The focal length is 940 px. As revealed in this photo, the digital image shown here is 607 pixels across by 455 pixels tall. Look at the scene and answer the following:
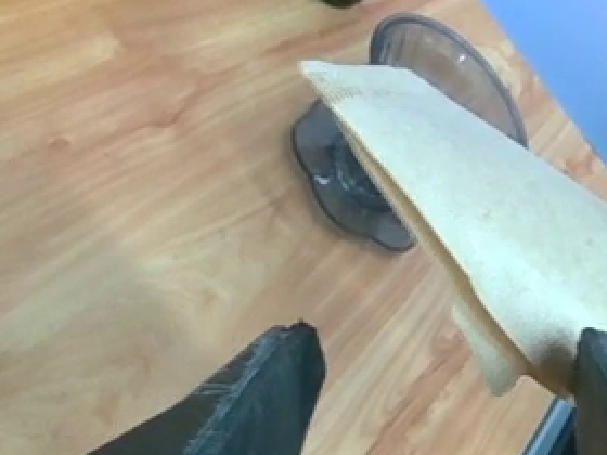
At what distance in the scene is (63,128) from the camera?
1.390 ft

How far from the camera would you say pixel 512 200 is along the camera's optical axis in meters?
0.17

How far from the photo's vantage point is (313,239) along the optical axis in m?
0.48

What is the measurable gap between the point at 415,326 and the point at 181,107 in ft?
0.54

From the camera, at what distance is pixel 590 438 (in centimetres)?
12.4

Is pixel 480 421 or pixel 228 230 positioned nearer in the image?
pixel 228 230

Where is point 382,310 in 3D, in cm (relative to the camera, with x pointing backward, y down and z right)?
(-48.6, 4.3, 4.3)

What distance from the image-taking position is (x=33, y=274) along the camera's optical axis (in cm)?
38.1

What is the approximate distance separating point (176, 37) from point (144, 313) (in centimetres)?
16.0

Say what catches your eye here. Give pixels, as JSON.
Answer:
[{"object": "clear cone-shaped dripper", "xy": [458, 72]}]

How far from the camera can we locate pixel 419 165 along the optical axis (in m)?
0.16

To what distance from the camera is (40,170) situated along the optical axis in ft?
1.33

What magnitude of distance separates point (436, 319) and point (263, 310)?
0.12m

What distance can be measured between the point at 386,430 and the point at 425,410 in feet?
0.10

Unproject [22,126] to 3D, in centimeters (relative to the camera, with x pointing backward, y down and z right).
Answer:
(-41.1, -4.2, -11.4)

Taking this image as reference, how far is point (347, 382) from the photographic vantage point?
44.8 cm
